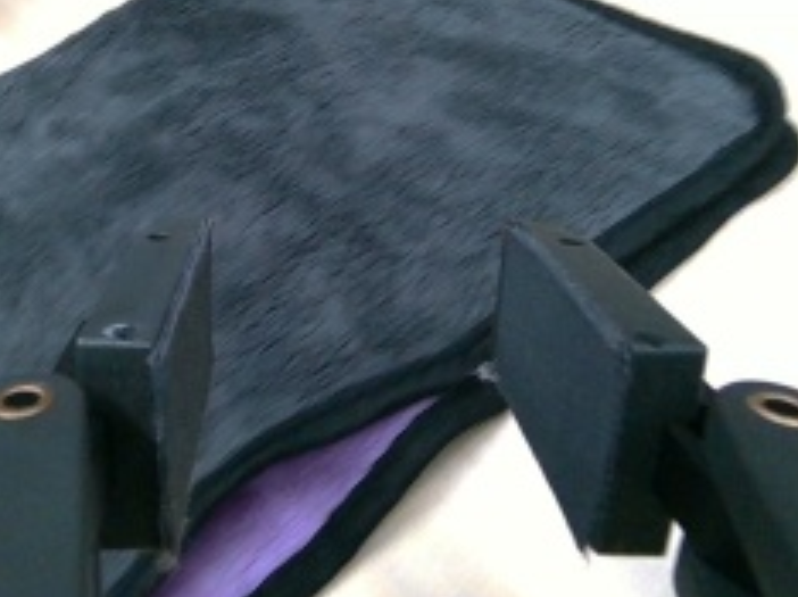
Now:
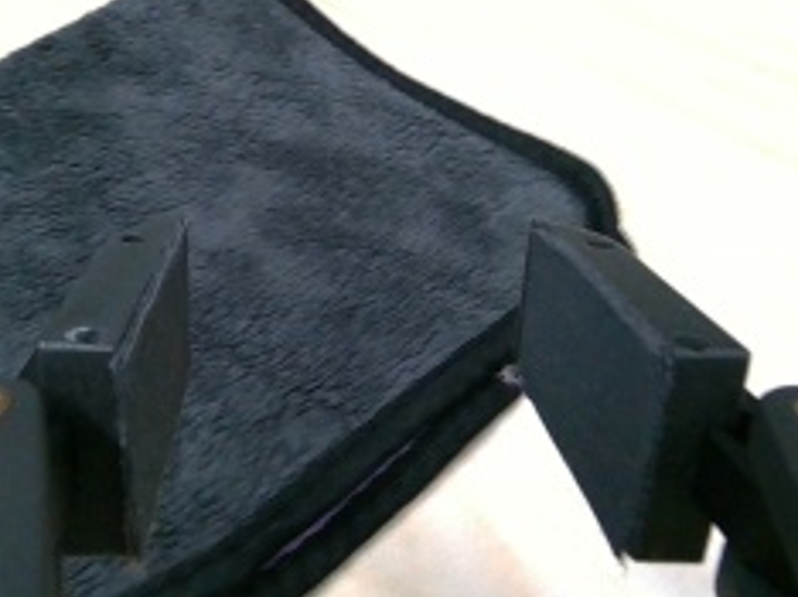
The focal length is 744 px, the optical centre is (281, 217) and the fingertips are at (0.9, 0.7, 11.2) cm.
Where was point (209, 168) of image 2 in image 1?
[388, 61]
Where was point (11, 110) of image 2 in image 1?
[199, 11]
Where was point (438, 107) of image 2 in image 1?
[598, 12]
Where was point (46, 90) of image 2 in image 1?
out of view
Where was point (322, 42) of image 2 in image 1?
out of view
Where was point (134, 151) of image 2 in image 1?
[316, 46]
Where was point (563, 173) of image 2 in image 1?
[728, 65]
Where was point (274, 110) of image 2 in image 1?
[443, 14]
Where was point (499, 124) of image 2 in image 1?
[659, 26]
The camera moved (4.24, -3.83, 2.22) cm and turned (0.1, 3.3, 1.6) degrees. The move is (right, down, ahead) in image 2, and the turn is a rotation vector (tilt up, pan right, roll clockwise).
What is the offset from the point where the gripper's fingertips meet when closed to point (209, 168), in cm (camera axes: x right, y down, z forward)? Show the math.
Same point in image 1: (388, 61)
Lens distortion: small
Without the rotation = (388, 61) rotated by (-0.1, -3.3, -1.6) degrees = (340, 61)
Shift in x = 340 - 209 = 131 px
Pixels from centre = 340 - 281 = 59 px
Depth = (focal length * move right - pixels from centre * move ahead) / shift = (744 * 4.24 - 59 * 2.22) / 131 = (3154.56 - 130.98) / 131 = 3023.58 / 131 = 23.1 cm
Right of the camera = (x - centre x) * depth / focal length = (209 - 281) * 23.1 / 744 = -2.2 cm
Down from the camera = (y - centre y) * depth / focal length = (168 - 217) * 23.1 / 744 = -1.5 cm
Offset = (right, down, depth) - fingertips = (-2.2, -1.5, 23.1) - (0.9, 0.7, 11.2) = (-3.1, -2.2, 11.9) cm
Between the fingers? no
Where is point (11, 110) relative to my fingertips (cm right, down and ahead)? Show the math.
Same point in image 1: (199, 11)
Lens distortion: small
Without the rotation = (199, 11) rotated by (-0.1, -3.3, -1.6) degrees = (150, 14)
Shift in x = 150 - 11 = 139 px
Pixels from centre = 150 - 281 = -131 px
Depth = (focal length * move right - pixels from centre * move ahead) / shift = (744 * 4.24 - (-131) * 2.22) / 139 = (3154.56 - (-290.82)) / 139 = 3445.38 / 139 = 24.8 cm
Right of the camera = (x - centre x) * depth / focal length = (11 - 281) * 24.8 / 744 = -9.0 cm
Down from the camera = (y - centre y) * depth / focal length = (110 - 217) * 24.8 / 744 = -3.6 cm
Offset = (right, down, depth) - fingertips = (-9.0, -3.6, 24.8) - (0.9, 0.7, 11.2) = (-9.9, -4.3, 13.6) cm
Between the fingers? no
